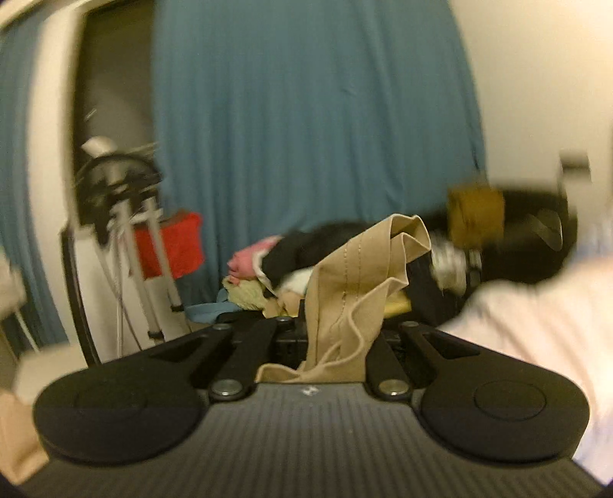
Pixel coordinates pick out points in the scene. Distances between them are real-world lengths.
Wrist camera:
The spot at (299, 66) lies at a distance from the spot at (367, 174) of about 0.63 m.
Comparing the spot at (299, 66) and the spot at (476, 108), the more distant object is the spot at (476, 108).
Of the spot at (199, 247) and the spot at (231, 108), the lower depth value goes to the spot at (199, 247).
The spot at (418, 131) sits 1.38 m from the camera.
